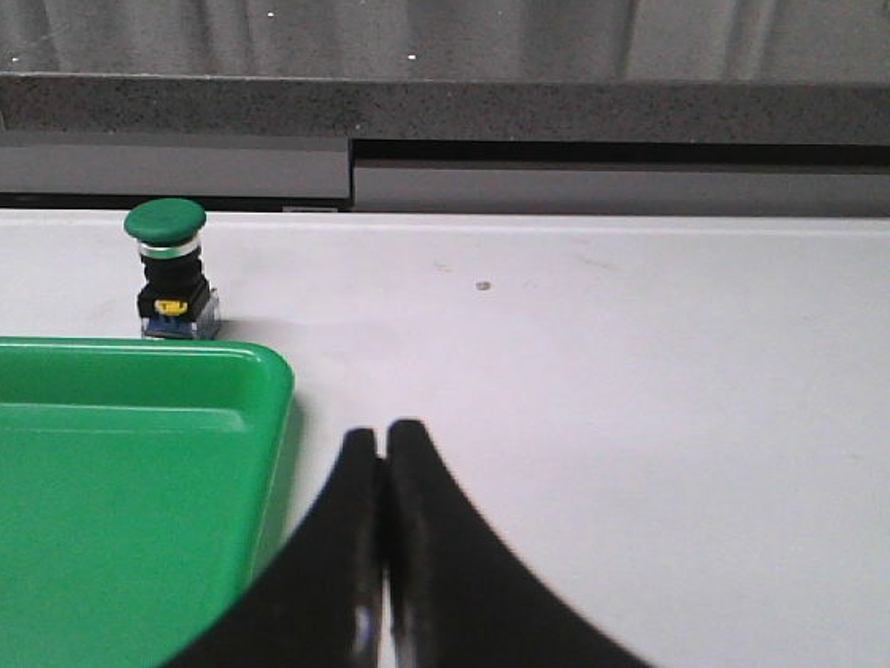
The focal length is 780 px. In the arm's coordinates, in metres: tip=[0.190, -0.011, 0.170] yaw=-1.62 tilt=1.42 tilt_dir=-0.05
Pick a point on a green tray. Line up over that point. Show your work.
Green tray: at (73, 486)
Where the gripper would land: below the picture
Offset right in the picture: about -0.131 m
Offset up in the picture: about 0.157 m
Picture right, in the arm's axes = (cos(yaw), sin(yaw)) = (cos(-1.62), sin(-1.62)) = (-0.049, -0.999)
Picture up, in the arm's axes = (-sin(yaw), cos(yaw)) = (0.999, -0.049)
Move = offset right * picture right + offset up * picture up = -0.131 * (-0.049, -0.999) + 0.157 * (0.999, -0.049) = (0.163, 0.123) m
New position = tip + move = (0.190, -0.011) + (0.163, 0.123) = (0.353, 0.112) m
Distance to move = sqrt(0.163^2 + 0.123^2) = 0.204 m
Lined up before moving (within 0.02 m)? 0.204 >= 0.02, so no
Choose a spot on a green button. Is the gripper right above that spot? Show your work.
Green button: at (162, 221)
Where the gripper would land: below the picture
Offset right in the picture: about -0.105 m
Offset up in the picture: about 0.248 m
Picture right, in the arm's axes = (cos(yaw), sin(yaw)) = (cos(-1.62), sin(-1.62)) = (-0.049, -0.999)
Picture up, in the arm's axes = (-sin(yaw), cos(yaw)) = (0.999, -0.049)
Move = offset right * picture right + offset up * picture up = -0.105 * (-0.049, -0.999) + 0.248 * (0.999, -0.049) = (0.253, 0.093) m
New position = tip + move = (0.190, -0.011) + (0.253, 0.093) = (0.443, 0.082) m
Distance to move = sqrt(0.253^2 + 0.093^2) = 0.270 m
Lined up (within 0.02 m)? 0.270 >= 0.02, so no
